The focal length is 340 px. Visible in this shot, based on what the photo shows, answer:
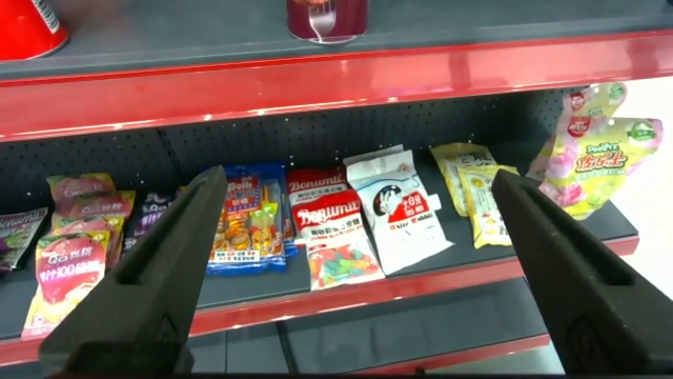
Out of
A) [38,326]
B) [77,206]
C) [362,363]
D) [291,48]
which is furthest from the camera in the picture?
[362,363]

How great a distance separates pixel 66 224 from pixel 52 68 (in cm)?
50.3

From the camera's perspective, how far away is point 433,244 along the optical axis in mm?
615

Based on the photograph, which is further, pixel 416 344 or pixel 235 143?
pixel 416 344

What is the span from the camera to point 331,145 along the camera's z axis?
0.722 metres

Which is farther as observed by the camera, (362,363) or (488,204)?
(362,363)

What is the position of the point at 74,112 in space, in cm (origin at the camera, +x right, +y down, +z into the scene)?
(-18.6, -6.3, 24.2)

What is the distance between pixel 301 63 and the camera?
0.819ft

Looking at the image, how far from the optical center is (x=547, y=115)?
775 millimetres

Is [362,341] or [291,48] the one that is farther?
[362,341]

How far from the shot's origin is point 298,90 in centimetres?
25.7

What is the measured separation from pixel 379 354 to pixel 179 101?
2.669ft

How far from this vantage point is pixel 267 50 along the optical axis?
0.250 m

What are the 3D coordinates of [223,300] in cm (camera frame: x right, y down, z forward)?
(-18.0, 16.6, 55.9)

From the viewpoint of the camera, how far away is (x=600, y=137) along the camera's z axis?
1.892 ft

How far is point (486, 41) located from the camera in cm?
26.2

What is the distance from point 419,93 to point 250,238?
0.417 m

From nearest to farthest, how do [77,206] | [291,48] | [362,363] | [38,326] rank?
[291,48] < [38,326] < [77,206] < [362,363]

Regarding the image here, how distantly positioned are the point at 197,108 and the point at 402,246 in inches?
17.56

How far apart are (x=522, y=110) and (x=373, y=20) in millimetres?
607

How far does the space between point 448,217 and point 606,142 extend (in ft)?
0.959

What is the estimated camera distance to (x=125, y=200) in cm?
66.8

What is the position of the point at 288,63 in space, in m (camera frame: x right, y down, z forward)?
(-0.033, -0.099, 0.248)
